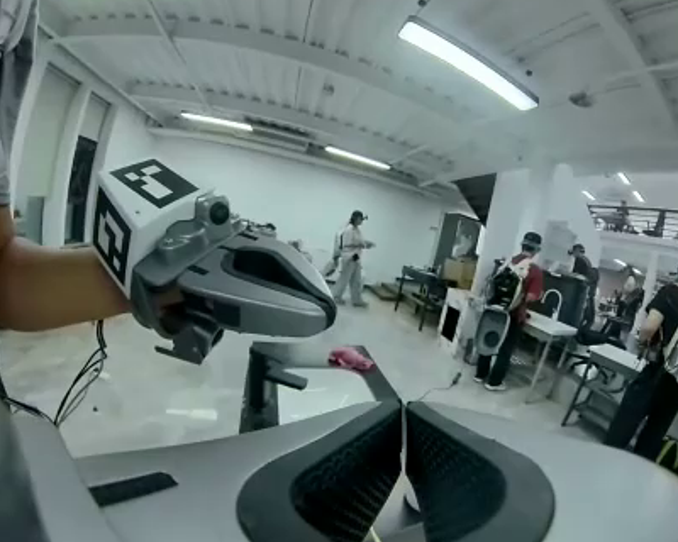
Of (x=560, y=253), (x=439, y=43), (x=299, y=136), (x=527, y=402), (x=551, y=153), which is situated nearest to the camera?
(x=439, y=43)

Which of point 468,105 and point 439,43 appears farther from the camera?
point 468,105

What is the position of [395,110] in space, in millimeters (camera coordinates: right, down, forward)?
(632, -2044, 2886)

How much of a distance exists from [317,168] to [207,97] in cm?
231.6

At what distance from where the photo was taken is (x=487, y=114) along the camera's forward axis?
2.21 meters

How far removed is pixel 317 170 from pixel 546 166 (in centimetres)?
397.7

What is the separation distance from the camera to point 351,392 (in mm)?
838

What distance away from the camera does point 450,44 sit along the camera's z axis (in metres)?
1.18

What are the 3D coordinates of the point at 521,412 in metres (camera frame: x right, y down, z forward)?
(1.574, 1.312, 1.730)

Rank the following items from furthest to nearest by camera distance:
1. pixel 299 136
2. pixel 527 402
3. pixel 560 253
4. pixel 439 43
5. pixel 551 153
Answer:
1. pixel 299 136
2. pixel 560 253
3. pixel 551 153
4. pixel 527 402
5. pixel 439 43

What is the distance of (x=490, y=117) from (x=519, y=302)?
1.90 meters

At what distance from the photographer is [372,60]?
6.531 ft

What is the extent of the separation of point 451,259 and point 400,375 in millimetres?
2147

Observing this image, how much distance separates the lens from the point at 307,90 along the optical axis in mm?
2919

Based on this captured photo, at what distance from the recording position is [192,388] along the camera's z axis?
173.6 centimetres

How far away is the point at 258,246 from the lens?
200 millimetres

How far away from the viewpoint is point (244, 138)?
4456 millimetres

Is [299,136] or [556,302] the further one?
[299,136]

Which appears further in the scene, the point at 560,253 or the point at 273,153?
the point at 273,153

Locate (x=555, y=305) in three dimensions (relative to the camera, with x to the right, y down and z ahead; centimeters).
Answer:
(223.3, 37.3, 204.5)

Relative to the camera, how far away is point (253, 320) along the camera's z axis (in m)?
0.16

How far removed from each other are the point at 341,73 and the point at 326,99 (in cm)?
106.0

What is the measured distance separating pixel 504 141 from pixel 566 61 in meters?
1.61
